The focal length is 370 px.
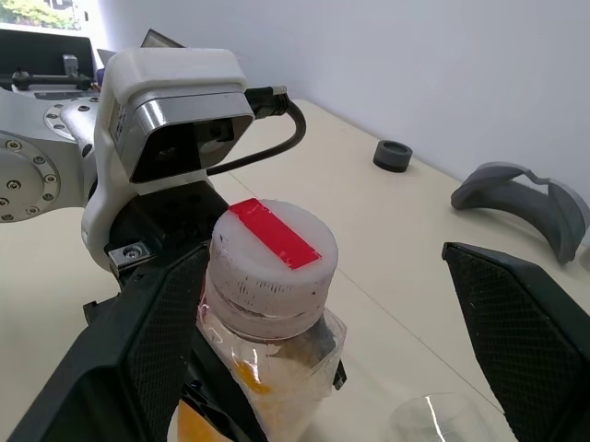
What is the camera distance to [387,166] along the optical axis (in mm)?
642

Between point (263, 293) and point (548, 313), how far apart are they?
6.7 centimetres

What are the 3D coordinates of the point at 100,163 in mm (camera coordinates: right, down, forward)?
(-78, -23, 146)

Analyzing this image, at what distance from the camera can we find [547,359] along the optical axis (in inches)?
2.51

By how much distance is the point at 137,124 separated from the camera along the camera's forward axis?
0.111 m

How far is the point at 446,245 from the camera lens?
0.333 ft

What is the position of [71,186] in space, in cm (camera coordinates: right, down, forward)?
(-12.5, -2.0, 20.4)

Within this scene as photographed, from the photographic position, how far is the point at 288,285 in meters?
0.104

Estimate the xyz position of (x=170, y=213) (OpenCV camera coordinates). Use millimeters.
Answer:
(-52, -3, 156)

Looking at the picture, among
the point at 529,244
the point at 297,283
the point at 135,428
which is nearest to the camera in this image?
the point at 135,428

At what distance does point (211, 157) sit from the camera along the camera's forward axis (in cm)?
15.7

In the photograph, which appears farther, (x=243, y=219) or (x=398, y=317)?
(x=398, y=317)

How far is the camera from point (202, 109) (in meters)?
0.118

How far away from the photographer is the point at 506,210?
1.764ft

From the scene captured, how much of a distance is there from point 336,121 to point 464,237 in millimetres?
414

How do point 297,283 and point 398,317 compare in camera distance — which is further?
point 398,317

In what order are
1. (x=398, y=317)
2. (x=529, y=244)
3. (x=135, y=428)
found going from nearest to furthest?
1. (x=135, y=428)
2. (x=398, y=317)
3. (x=529, y=244)

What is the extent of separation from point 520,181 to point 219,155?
0.531 metres

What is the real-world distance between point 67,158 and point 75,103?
1.47 inches

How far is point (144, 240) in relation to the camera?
0.492 feet

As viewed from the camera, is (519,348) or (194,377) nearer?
(519,348)

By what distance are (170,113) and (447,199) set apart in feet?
1.817

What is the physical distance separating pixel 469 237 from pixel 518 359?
1.546ft
